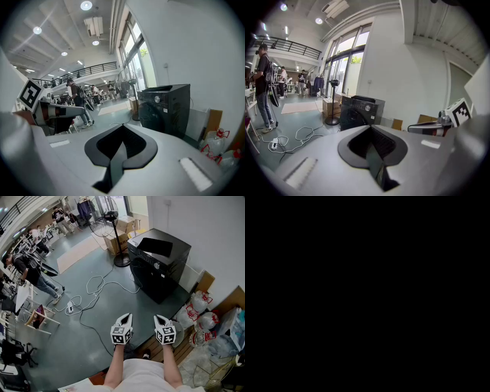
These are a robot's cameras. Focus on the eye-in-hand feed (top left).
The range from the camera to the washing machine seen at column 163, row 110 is 0.45m.
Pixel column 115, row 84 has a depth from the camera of 4.97m.
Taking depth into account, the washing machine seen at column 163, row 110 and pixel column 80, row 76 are 5.81m apart.
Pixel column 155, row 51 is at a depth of 1.03m.
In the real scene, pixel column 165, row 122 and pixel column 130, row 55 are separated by 3.28m, point to point.
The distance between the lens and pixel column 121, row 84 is 4.11m.
